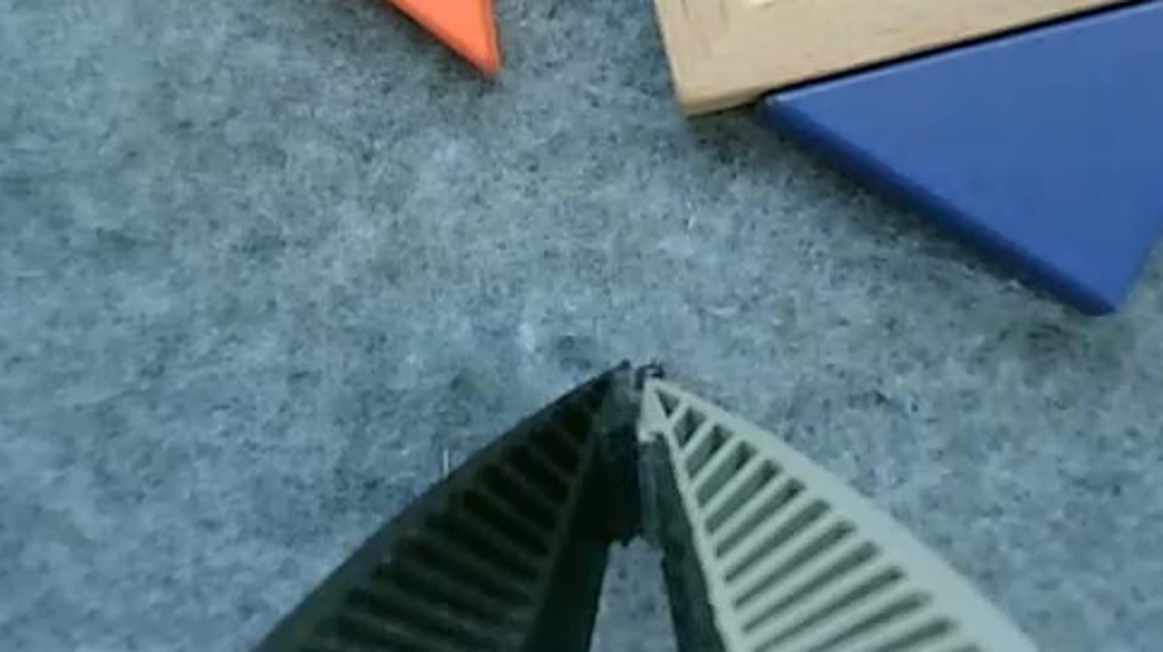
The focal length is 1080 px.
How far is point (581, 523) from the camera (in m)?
0.105
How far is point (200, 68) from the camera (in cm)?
13.6
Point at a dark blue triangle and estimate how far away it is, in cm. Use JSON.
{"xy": [1049, 133], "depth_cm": 12.4}
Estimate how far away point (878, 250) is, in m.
0.132
